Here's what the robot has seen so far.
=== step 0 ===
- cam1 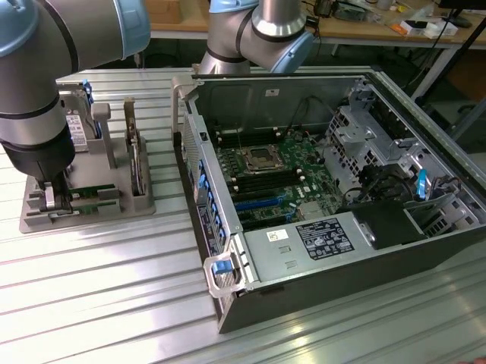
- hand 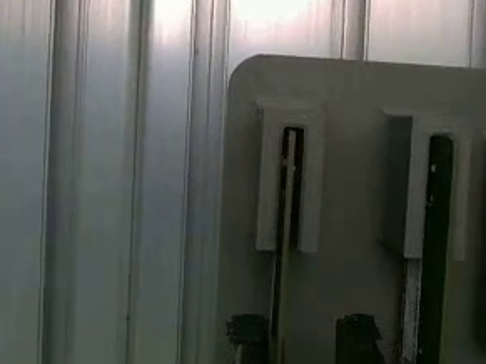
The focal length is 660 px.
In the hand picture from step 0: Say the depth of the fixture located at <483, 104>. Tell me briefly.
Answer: Roughly 7.1 in.
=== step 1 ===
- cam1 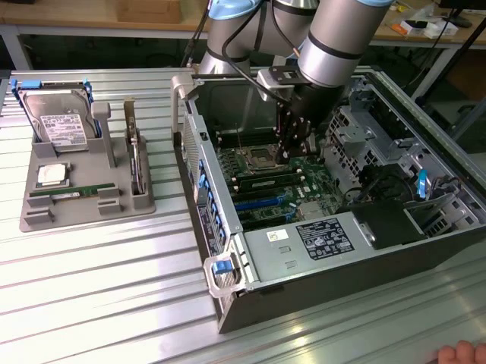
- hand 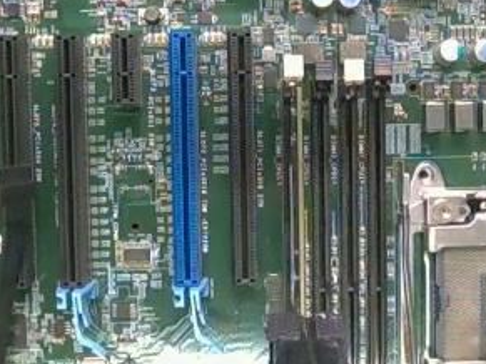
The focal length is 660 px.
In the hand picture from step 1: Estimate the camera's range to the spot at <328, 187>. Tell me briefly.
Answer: Approximately 9.6 in.
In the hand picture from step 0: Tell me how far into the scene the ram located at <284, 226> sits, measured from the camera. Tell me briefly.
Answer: About 6.4 in from the camera.
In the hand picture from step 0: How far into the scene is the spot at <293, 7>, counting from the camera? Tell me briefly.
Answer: About 7.3 in.
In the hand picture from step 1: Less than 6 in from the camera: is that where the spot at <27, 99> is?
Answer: nope
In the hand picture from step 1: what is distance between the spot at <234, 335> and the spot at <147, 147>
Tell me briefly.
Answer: approx 3.0 in
